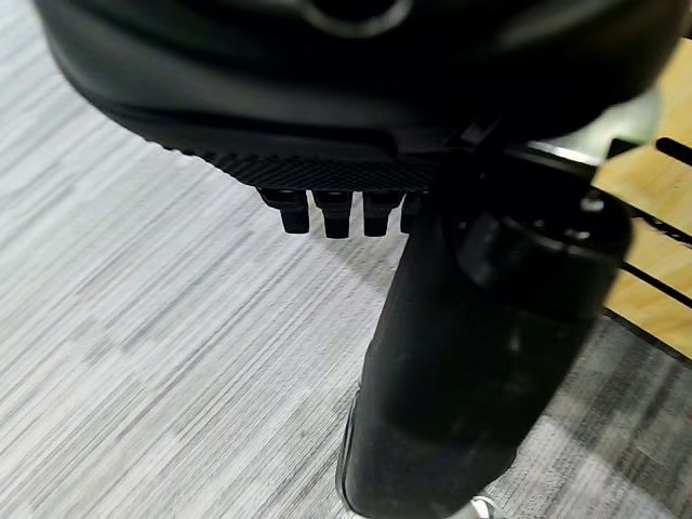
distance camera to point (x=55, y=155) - 38 inches
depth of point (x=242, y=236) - 30 inches
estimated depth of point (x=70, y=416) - 25 inches
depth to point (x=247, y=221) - 30 inches
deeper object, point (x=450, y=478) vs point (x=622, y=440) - point (x=622, y=440)
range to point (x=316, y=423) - 23 inches
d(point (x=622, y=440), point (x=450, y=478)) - 24 inches
